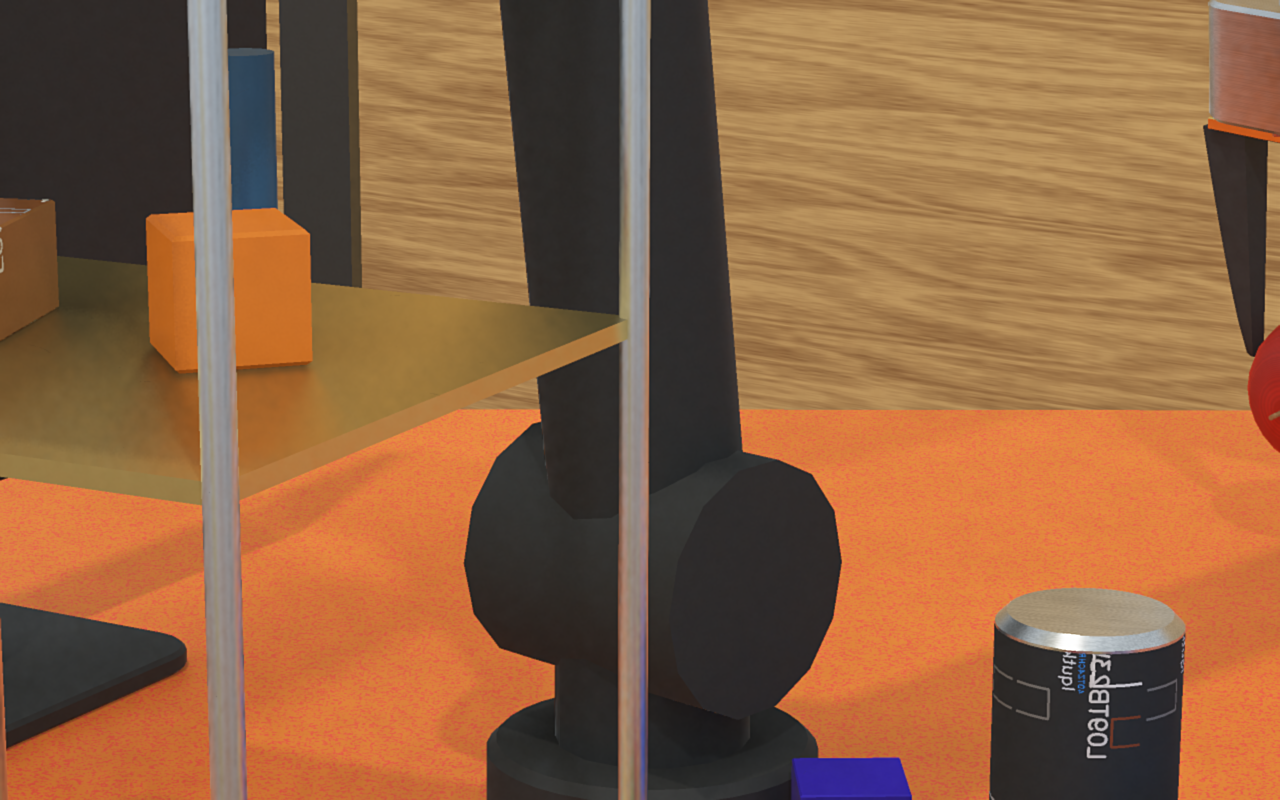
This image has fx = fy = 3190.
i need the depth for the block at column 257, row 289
about 93.2 centimeters
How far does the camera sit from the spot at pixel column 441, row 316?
about 101.2 centimeters
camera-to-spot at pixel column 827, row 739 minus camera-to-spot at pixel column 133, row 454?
about 51.0 centimeters
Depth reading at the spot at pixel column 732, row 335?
about 119.5 centimeters
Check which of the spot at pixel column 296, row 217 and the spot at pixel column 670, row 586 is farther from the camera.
the spot at pixel column 296, row 217
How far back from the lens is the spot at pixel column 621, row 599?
about 103.1 centimeters
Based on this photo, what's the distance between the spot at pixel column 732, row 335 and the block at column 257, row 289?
about 30.1 centimeters
